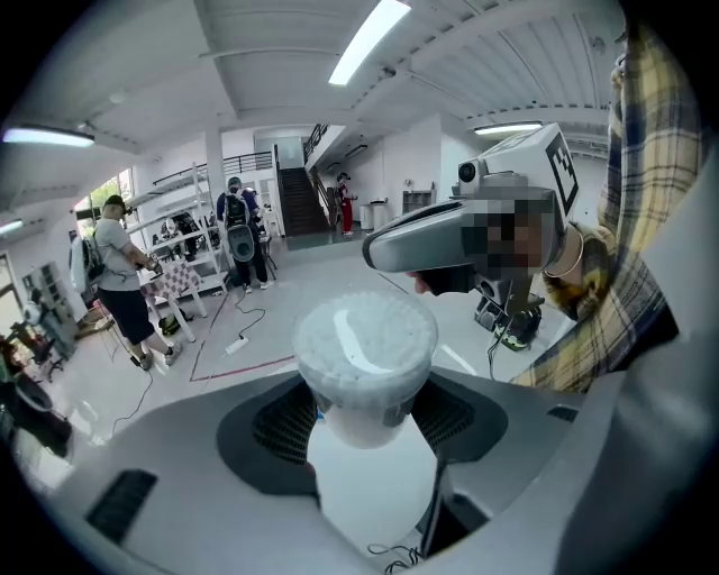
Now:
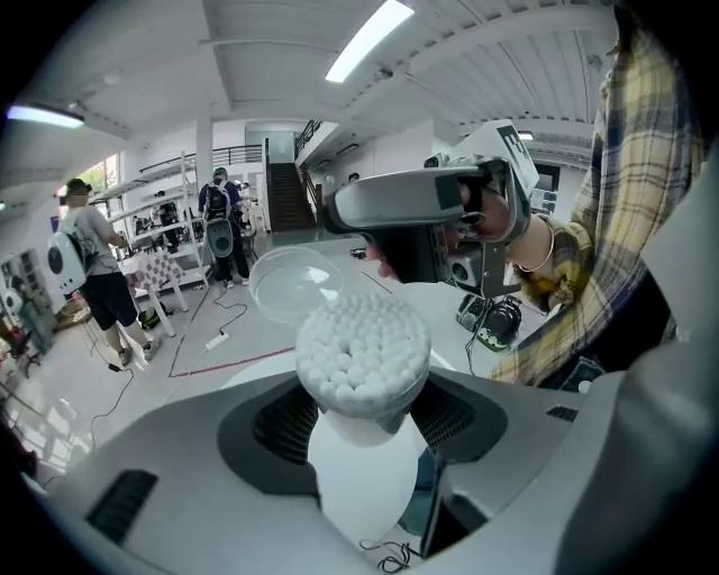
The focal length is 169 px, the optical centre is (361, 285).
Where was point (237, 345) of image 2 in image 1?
[256, 349]
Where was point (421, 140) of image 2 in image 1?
[430, 137]
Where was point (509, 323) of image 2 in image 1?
[529, 322]
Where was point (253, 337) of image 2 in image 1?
[271, 341]
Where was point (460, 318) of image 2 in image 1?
[478, 317]
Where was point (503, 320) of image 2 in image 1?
[523, 319]
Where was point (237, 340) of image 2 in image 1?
[256, 344]
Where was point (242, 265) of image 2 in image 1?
[260, 270]
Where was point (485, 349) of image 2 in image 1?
[505, 349]
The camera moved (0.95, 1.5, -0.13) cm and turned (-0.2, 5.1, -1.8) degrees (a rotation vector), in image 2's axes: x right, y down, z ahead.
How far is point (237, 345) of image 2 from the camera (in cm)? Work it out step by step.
In image 1: (256, 349)
Lens distortion: too large to triangulate
Estimated depth ≈ 123.4 cm
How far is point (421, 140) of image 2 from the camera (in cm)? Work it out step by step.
In image 1: (430, 137)
Lens distortion: too large to triangulate
Estimated depth ≈ 250.7 cm
